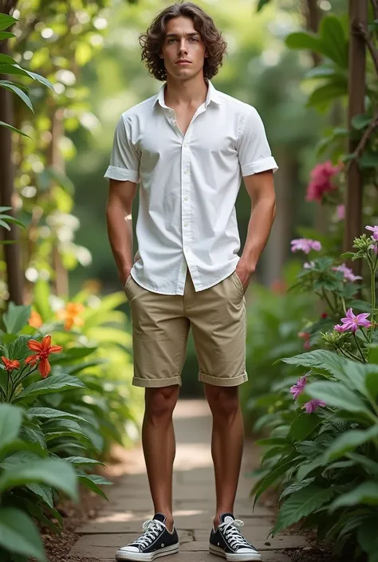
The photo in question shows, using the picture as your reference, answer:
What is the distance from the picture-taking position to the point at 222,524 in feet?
18.4

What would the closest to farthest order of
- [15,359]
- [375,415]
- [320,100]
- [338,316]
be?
[375,415], [15,359], [338,316], [320,100]

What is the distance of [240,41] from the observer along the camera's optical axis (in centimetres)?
2358

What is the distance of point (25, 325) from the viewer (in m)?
6.79

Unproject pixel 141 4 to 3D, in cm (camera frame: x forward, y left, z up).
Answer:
(1404, 41, 238)

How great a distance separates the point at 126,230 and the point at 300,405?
938 mm

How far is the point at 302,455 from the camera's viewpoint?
4.99 m

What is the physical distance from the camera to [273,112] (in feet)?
93.0

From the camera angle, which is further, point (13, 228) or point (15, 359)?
point (13, 228)

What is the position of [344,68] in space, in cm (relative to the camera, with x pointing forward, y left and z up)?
(797, -76, 104)

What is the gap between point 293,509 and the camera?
4.51 metres

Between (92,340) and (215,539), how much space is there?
483cm

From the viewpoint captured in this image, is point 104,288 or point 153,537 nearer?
point 153,537

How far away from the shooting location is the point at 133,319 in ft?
18.7

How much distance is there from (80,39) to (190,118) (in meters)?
4.60

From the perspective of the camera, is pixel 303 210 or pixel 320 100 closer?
pixel 320 100

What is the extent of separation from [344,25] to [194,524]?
284 cm

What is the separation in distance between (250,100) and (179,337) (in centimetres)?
2283

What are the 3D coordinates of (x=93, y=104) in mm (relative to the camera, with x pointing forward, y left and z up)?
(26453, 1541, 2863)

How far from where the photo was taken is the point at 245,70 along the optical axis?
2730 centimetres

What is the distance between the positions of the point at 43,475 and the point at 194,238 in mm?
2302

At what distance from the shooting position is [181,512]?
7172mm

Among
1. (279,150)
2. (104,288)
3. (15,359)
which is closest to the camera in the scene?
(15,359)
